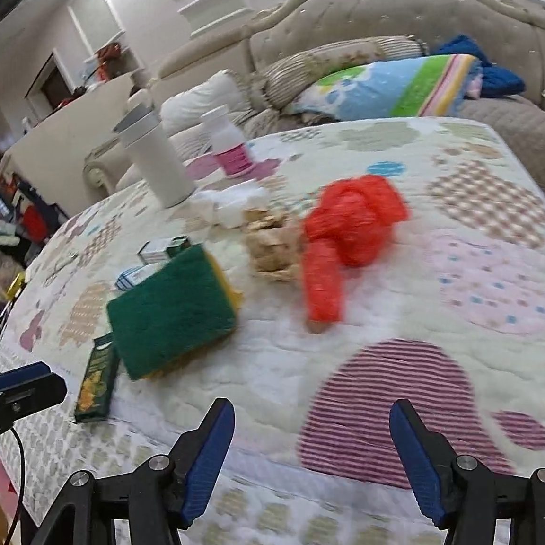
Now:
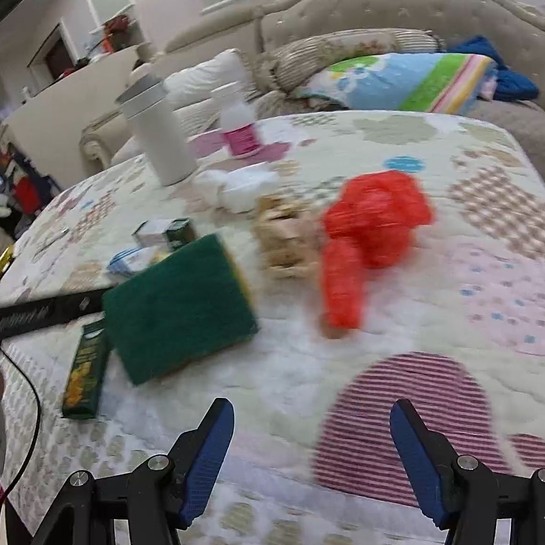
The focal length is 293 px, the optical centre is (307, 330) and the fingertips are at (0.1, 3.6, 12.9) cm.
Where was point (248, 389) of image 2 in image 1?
[240, 384]
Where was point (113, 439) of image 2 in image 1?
[122, 438]
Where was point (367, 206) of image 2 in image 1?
[341, 209]
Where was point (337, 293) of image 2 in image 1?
[316, 291]
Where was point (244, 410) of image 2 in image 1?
[238, 404]
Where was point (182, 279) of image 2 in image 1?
[170, 284]
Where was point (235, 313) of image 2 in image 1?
[219, 311]
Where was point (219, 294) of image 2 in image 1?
[204, 294]
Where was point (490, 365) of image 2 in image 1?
[471, 347]
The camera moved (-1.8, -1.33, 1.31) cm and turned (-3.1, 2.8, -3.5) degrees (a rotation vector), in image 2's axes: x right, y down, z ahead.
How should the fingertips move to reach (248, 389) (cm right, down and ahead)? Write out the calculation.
Same point in image 1: (240, 384)
Lens distortion: small
Without the rotation = (240, 384) rotated by (3.1, -2.8, 3.5) degrees = (223, 364)
Shift in x = 223 - 248 = -25 px
Pixels from centre = 223 - 307 = -84 px
Depth = (focal length · move right - pixels from centre · move ahead) / shift = (293 · (-1.8) - (-84) · 1.31) / (-25) = (-527.4 - (-110.04)) / (-25) = -417.36 / (-25) = 16.7 cm
Right of the camera = (x - centre x) · depth / focal length = (248 - 307) · 16.7 / 293 = -3.4 cm
Down from the camera = (y - centre y) · depth / focal length = (389 - 330) · 16.7 / 293 = 3.4 cm
From the fingertips = (right, down, depth) - fingertips = (-3.4, 3.4, 16.7) - (0.1, 3.6, 12.9) = (-3.5, -0.2, 3.8) cm
Between the fingers? no
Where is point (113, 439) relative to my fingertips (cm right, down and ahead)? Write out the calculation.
Same point in image 1: (122, 438)
Lens distortion: too large to triangulate
Depth by eye ≈ 16.4 cm
Right of the camera ≈ -13.8 cm
Down from the camera ≈ 7.7 cm
From the fingertips = (right, down, depth) - fingertips = (-13.8, 7.7, 16.4) - (0.1, 3.6, 12.9) = (-13.9, 4.1, 3.5) cm
Between the fingers? no
